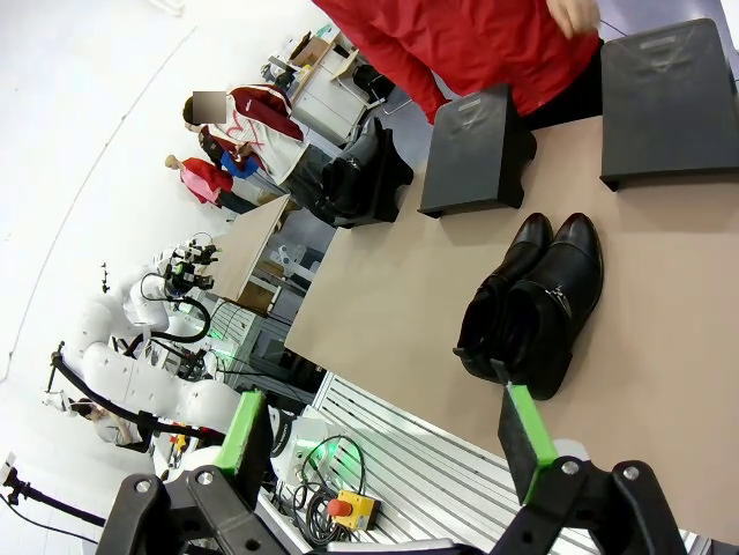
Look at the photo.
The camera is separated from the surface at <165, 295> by 1.15m.
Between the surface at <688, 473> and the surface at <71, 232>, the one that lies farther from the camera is the surface at <71, 232>.
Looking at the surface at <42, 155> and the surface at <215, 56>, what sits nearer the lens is the surface at <42, 155>.
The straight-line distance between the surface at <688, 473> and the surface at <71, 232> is 5.09m.
